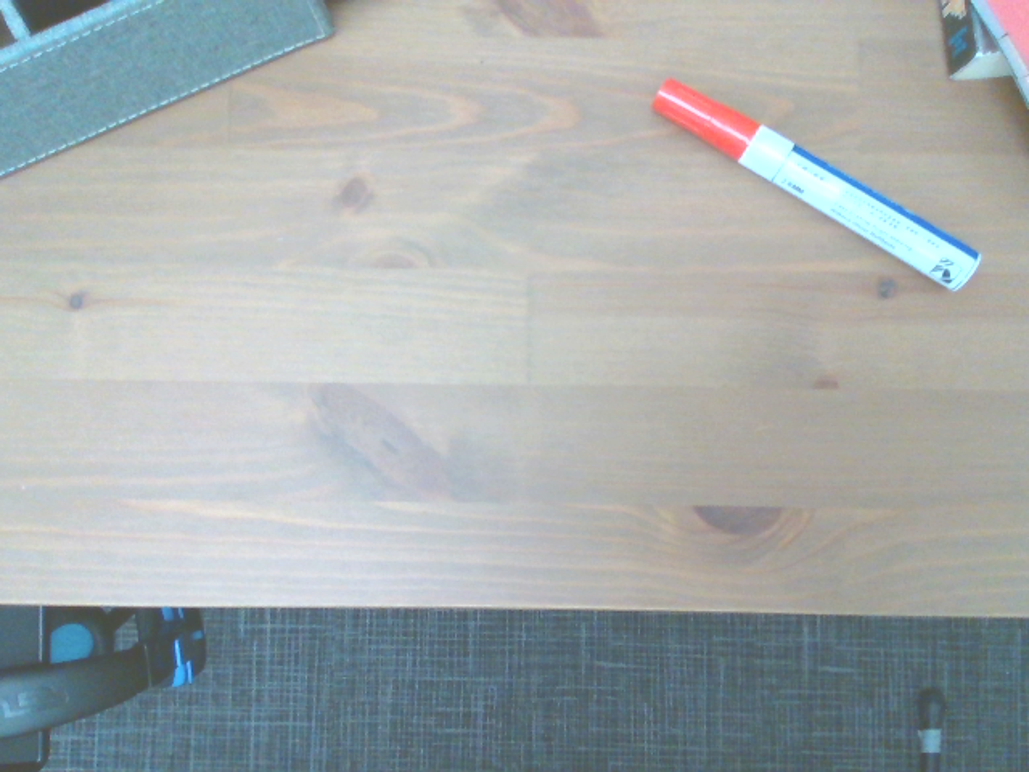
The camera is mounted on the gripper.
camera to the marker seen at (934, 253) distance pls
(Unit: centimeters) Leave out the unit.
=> 36.2
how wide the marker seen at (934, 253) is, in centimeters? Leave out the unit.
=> 1.4
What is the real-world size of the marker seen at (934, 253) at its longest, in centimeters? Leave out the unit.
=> 13.4
